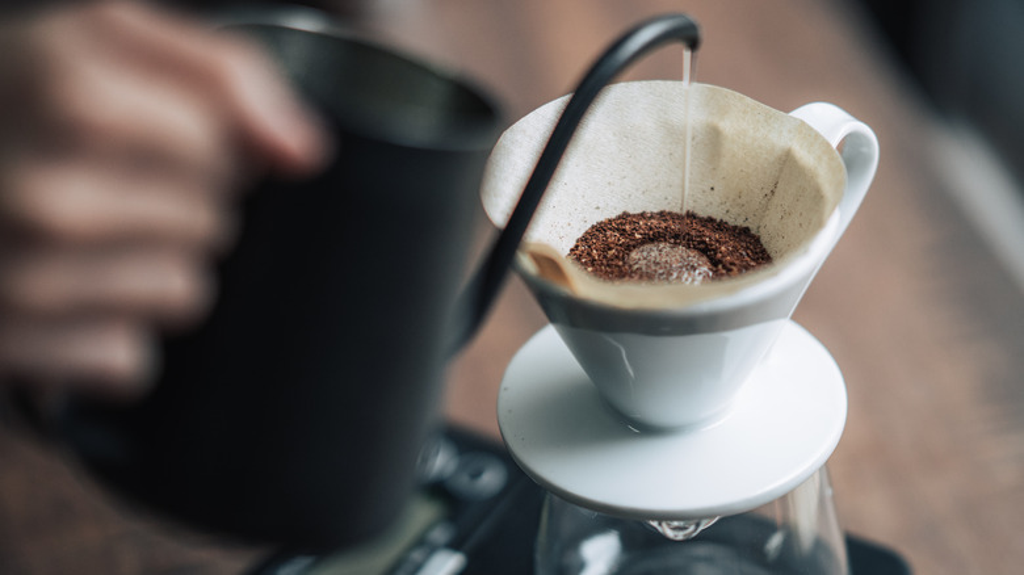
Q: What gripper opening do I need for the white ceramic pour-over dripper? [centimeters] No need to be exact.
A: 11
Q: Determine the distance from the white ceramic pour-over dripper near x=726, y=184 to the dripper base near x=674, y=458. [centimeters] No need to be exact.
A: 9
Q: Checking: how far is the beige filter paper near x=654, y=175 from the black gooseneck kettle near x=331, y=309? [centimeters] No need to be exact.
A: 16
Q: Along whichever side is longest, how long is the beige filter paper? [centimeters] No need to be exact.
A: 12
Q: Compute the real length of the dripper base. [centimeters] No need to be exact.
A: 11
